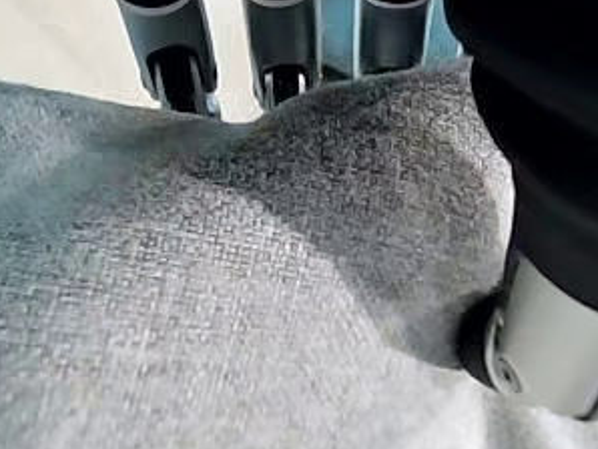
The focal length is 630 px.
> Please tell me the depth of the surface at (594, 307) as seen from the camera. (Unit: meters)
0.075
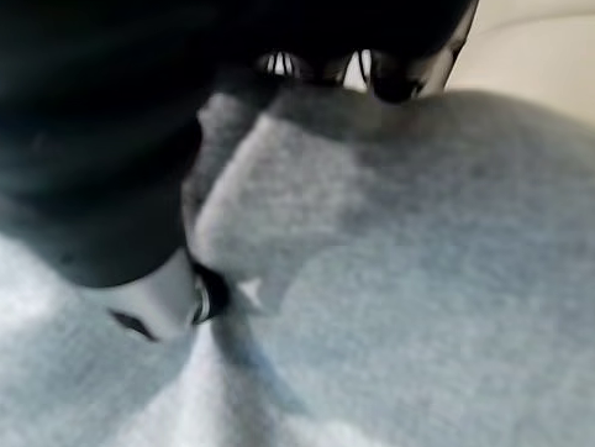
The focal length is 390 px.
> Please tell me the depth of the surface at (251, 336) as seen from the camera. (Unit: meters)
0.104
